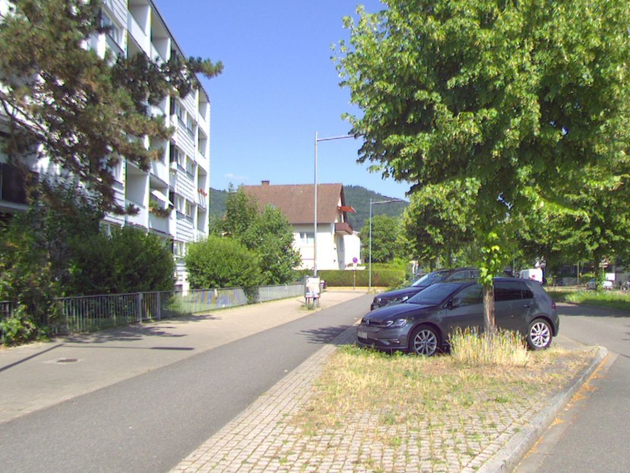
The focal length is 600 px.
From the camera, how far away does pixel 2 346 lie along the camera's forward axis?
10378 mm

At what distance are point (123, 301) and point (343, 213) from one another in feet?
192

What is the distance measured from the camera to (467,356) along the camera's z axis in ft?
30.0

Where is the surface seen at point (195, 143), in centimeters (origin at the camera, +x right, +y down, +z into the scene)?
(-816, -606, 4098)

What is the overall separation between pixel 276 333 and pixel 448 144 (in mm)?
7174

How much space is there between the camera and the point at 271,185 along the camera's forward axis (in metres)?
71.3

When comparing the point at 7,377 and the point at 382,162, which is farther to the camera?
the point at 382,162

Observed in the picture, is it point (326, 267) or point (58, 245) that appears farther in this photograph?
point (326, 267)

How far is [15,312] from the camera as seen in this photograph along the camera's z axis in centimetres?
1081

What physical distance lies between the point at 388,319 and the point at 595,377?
374cm

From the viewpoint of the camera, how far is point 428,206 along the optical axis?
801 inches

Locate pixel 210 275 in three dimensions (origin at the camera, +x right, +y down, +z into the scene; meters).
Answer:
(-4.39, 1.56, 24.82)

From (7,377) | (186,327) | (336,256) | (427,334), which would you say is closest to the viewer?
(7,377)

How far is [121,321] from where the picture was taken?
15.1 m

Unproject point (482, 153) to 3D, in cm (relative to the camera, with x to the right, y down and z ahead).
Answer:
(247, -116, 885)

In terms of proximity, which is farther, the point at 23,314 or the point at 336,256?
the point at 336,256

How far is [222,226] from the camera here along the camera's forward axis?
2855 centimetres

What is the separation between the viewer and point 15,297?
35.7ft

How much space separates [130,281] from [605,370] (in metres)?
12.6

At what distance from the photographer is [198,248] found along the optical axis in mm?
25293

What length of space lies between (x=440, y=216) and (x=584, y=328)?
572 centimetres

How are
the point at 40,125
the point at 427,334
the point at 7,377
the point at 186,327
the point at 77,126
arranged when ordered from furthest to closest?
the point at 186,327 → the point at 40,125 → the point at 427,334 → the point at 77,126 → the point at 7,377

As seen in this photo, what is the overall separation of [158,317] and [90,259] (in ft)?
7.89
